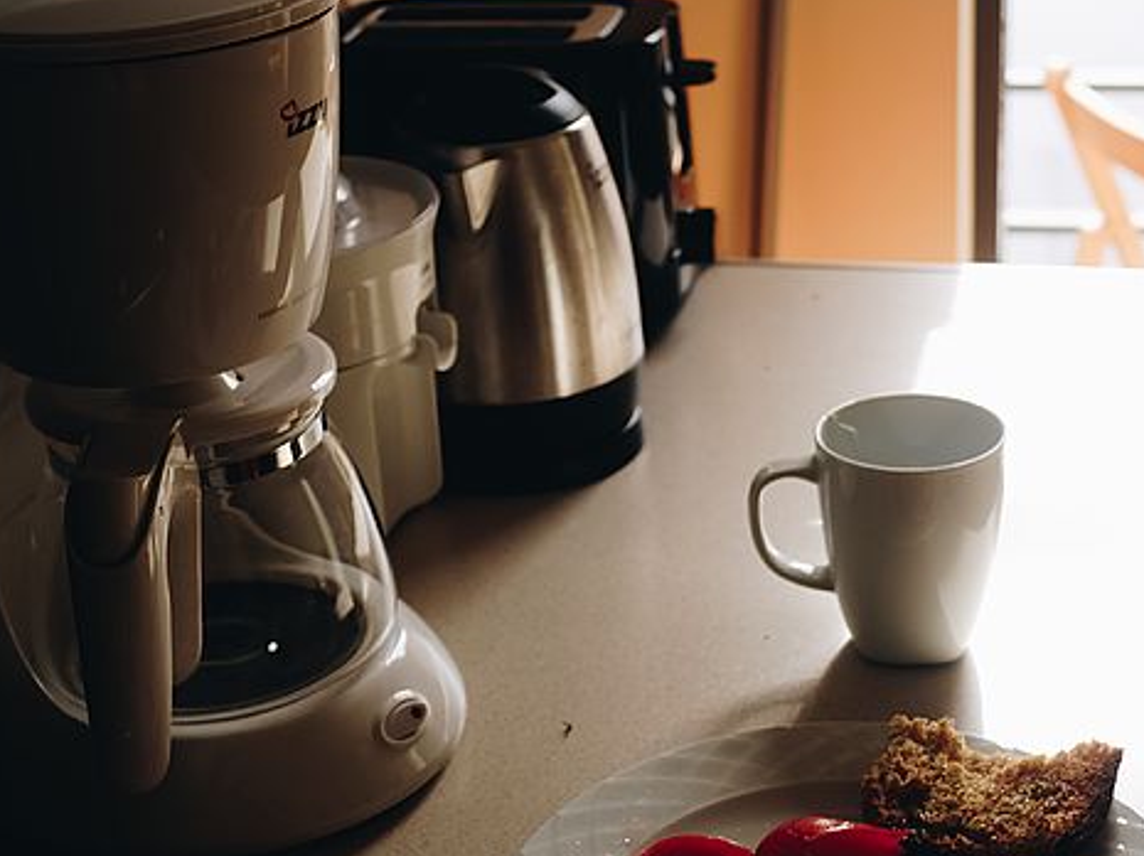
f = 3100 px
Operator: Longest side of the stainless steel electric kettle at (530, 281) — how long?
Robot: 20 centimeters
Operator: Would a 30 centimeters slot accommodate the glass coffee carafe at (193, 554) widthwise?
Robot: Yep
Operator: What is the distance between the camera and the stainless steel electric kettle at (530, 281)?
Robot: 143 centimeters
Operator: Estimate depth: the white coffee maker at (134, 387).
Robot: 105 centimeters
